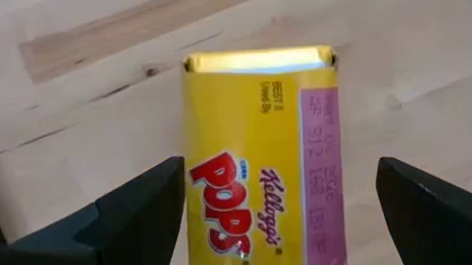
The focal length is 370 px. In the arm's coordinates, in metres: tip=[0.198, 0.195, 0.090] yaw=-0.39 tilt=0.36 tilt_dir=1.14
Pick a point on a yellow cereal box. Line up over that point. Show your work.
Yellow cereal box: pixel (267, 241)
Spot straight below the gripper: (287, 175)
Error right in the picture ≈ -0.007 m
Error up in the picture ≈ -0.013 m
Picture right, in the arm's axes = (cos(yaw), sin(yaw)) = (cos(-0.39), sin(-0.39)) = (0.925, -0.380)
Picture up, in the arm's axes = (-sin(yaw), cos(yaw)) = (0.380, 0.925)
Move = error right * picture right + error up * picture up = -0.007 * (0.925, -0.380) + (-0.013) * (0.380, 0.925) = (-0.011, -0.009) m
Target = tip + move = (0.198, 0.195) + (-0.011, -0.009) = (0.187, 0.186) m
Length of the move = sqrt((-0.011)^2 + (-0.009)^2) = 0.014 m
Lined up before the move (within 0.02 m)? 0.014 < 0.02, so yes
